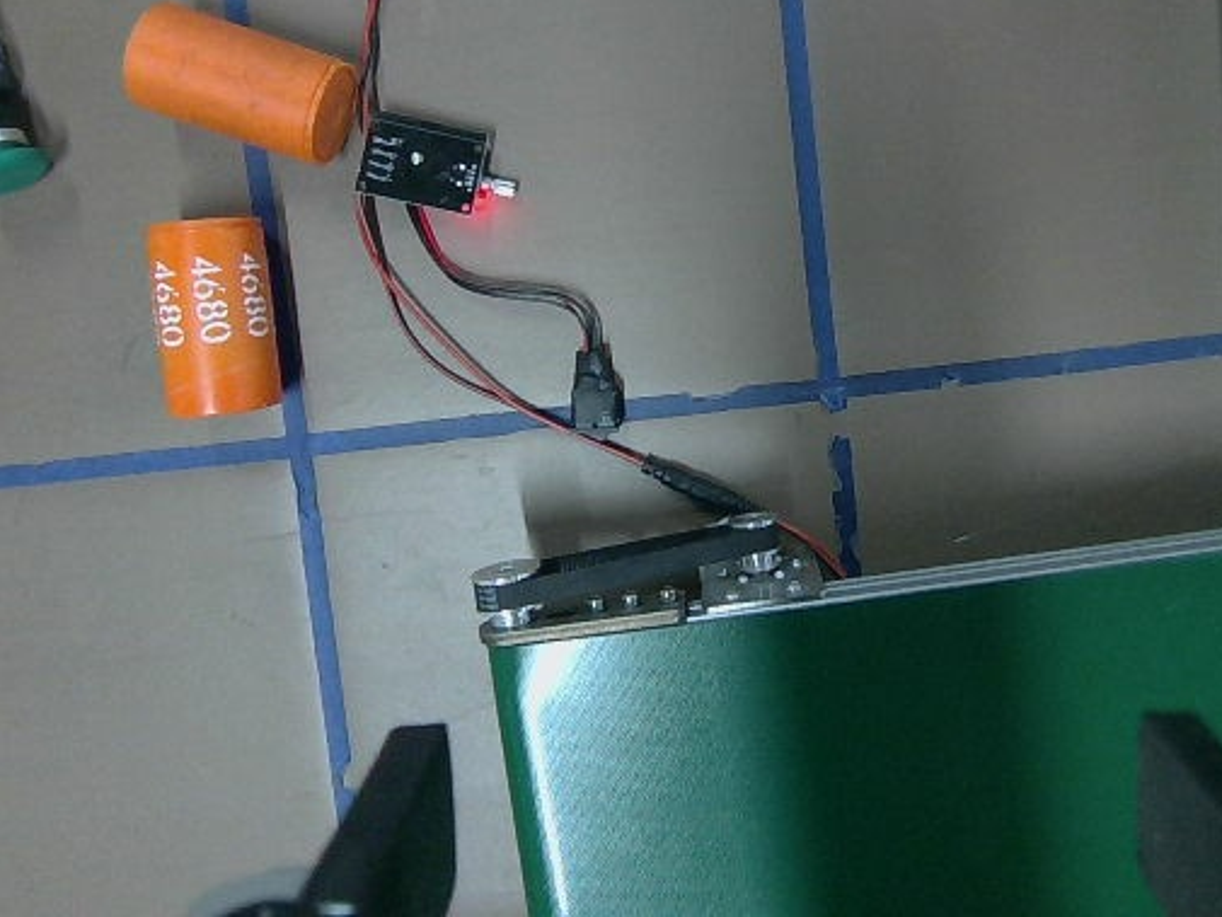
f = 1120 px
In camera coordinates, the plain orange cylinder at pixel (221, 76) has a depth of 44.2 cm.
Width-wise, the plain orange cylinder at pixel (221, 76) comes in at 4.2 cm.
